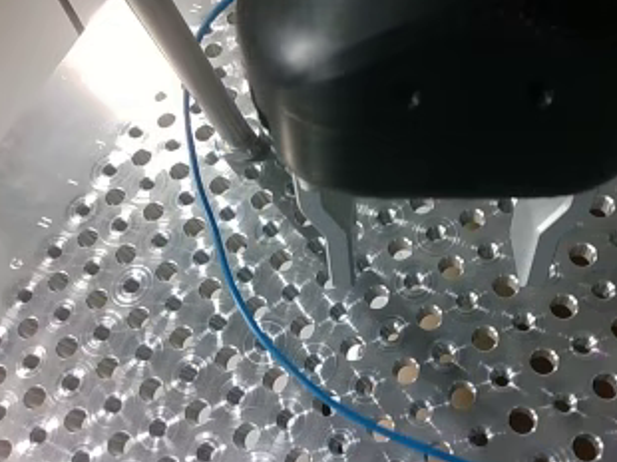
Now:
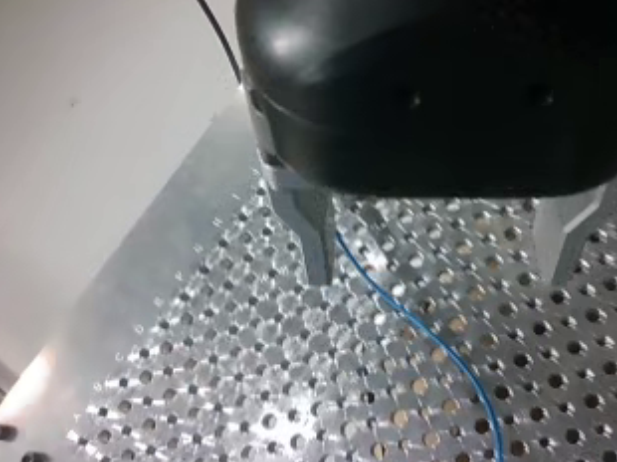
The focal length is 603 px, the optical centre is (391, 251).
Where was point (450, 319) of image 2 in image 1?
[418, 316]
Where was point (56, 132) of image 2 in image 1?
out of view
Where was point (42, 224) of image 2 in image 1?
out of view
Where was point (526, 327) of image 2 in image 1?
[537, 308]
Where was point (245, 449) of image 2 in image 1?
out of view
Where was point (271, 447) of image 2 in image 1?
out of view
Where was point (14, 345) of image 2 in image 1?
out of view
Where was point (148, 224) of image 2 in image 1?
out of view
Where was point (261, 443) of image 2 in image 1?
out of view
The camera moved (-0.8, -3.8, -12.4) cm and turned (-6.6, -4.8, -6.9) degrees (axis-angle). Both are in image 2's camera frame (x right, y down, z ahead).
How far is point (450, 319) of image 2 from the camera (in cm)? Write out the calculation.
Match in image 1: (418, 316)
Lens distortion: small
Without the rotation = (418, 316) rotated by (6.6, 4.8, 6.9) degrees = (465, 252)
Disparity in y = 252 - 319 = -67 px
Pixels from centre = 252 - 251 = 1 px
Depth = (focal length * move down - pixels from centre * move ahead) / disparity = (603 * (-3.8) - 1 * (-12.4)) / (-67) = (-2291.4 - (-12.4)) / (-67) = -2279 / (-67) = 34.0 cm
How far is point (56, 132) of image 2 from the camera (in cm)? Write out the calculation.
Match in image 1: out of view, so can't triangulate
Depth ~ 131.2 cm
